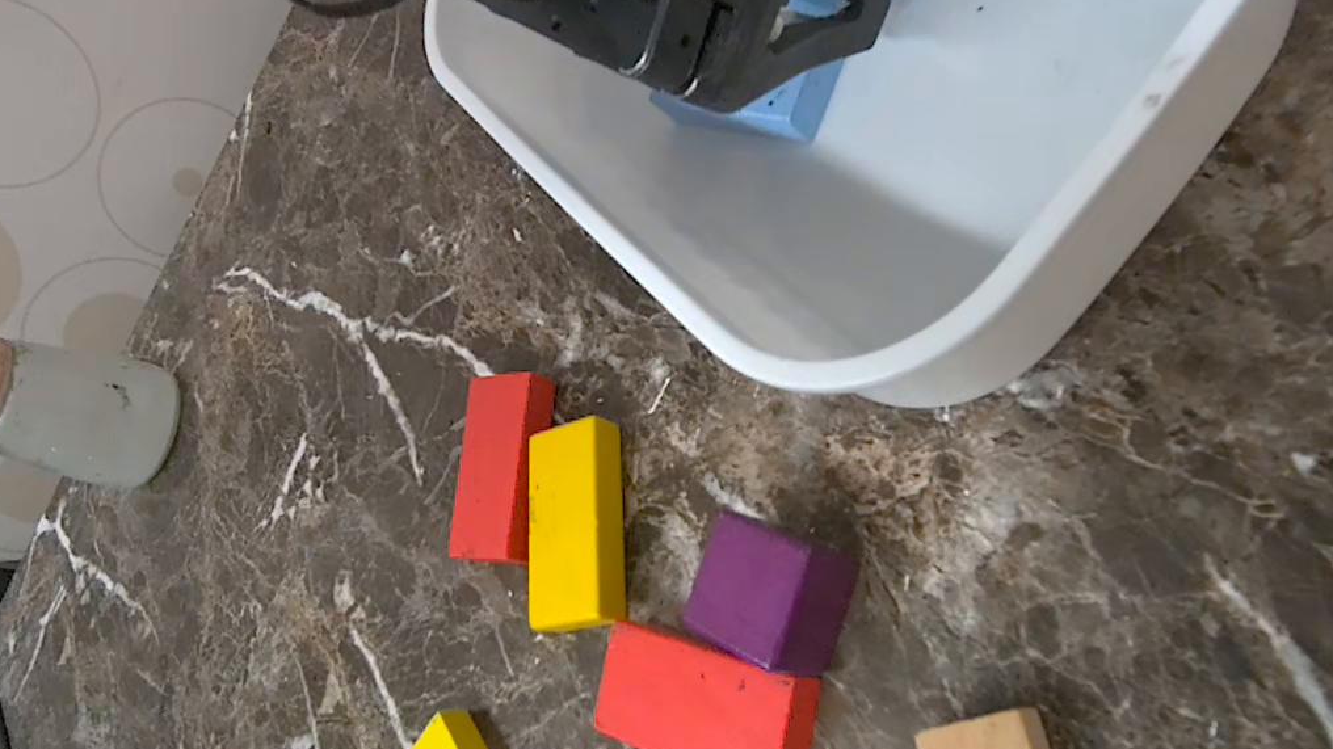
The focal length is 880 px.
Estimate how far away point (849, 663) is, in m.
0.23
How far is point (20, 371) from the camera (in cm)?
42.2
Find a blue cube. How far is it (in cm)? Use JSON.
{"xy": [783, 121], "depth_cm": 26.4}
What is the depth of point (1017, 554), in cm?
20.9
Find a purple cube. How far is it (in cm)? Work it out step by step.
Position in the image: (766, 606)
Opposite edges: (698, 572), (842, 625)
Apparent size = √((842 − 698)² + (625 − 572)²) = 153 px
Actual size ≈ 3.9 cm
Distance from the camera = focal length × actual size ÷ apparent size = 880 × 3.9 ÷ 153 = 22.4 cm
